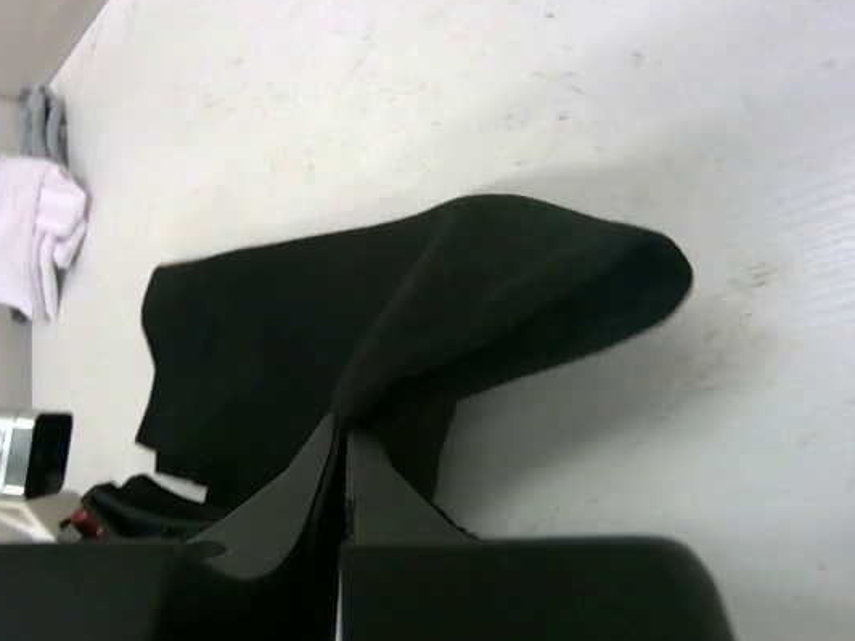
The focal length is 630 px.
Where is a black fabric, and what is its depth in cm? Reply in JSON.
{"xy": [500, 306], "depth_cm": 19.6}
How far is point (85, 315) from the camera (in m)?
0.63
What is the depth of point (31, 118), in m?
0.70
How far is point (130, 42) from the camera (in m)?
0.59
